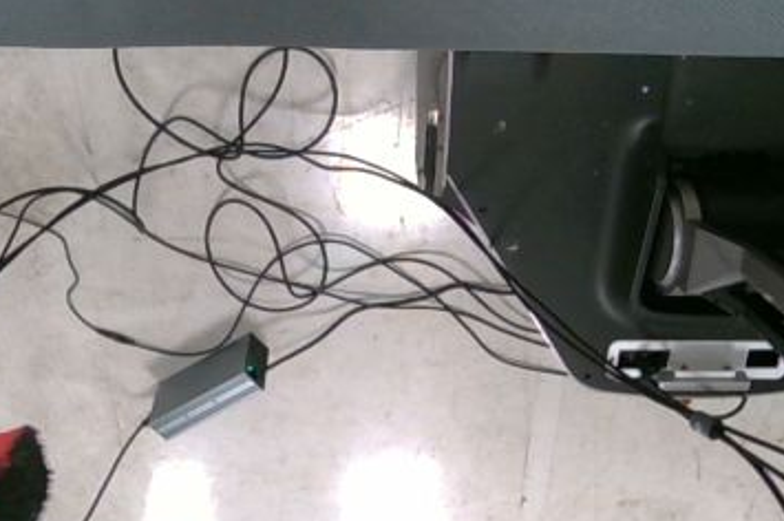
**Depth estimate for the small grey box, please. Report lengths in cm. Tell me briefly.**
It's roughly 138 cm from the lens.

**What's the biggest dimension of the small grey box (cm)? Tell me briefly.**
I'd say 22 cm.

